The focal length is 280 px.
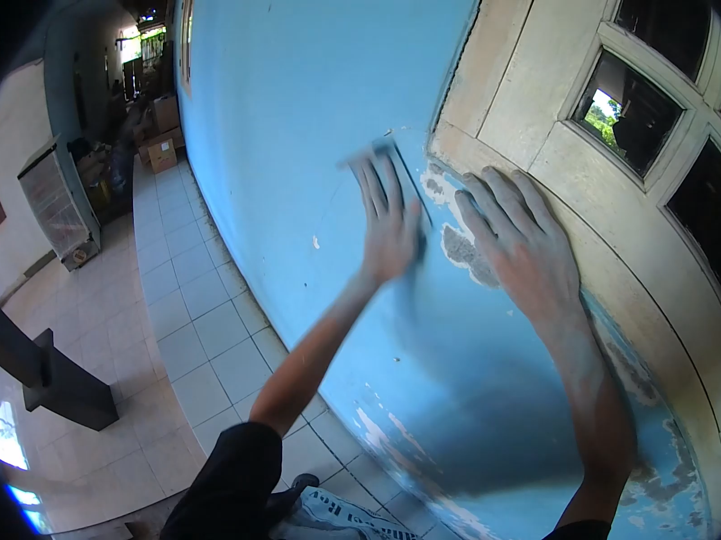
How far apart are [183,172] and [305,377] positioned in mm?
3091

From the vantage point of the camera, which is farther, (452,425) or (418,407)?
(418,407)

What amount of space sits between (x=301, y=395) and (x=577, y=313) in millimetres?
329

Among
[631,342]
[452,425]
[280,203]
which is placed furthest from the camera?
[280,203]

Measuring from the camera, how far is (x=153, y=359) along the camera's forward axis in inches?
66.53

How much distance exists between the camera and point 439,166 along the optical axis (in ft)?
0.917

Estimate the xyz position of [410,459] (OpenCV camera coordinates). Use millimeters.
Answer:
(162, 663, 790)

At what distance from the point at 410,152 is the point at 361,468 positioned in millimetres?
1445

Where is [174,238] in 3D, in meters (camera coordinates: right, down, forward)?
(-1.600, -0.280, 1.983)

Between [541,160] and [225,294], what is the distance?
1.861 meters

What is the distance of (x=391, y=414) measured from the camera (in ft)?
2.331

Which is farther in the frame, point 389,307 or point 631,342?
point 389,307

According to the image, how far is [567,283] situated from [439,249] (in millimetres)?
166

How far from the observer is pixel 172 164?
8.002 ft

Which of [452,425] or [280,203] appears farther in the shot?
[280,203]

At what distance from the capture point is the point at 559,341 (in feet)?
0.636

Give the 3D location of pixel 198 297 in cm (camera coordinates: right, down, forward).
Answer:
(-109.5, 17.4, 163.3)

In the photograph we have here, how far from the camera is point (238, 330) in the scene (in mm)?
1552

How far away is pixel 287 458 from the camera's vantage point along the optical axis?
3.681 feet

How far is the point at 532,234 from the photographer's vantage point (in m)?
0.194

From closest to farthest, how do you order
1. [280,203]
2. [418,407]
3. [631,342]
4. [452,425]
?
[631,342] → [452,425] → [418,407] → [280,203]

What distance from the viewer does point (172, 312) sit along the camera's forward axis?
153.9cm

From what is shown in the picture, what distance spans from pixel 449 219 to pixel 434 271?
0.079 meters
